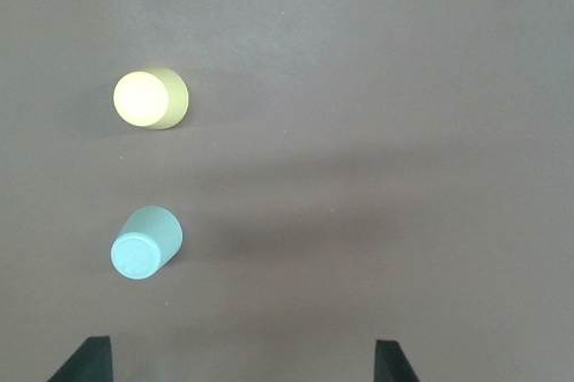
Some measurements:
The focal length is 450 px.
(1) left or right to line up w/ the blue cup @ x=150, y=238?
Solution: left
(2) Going 50 centimeters along the direction the fingers point: short of the blue cup @ x=150, y=238 still?
Solution: No
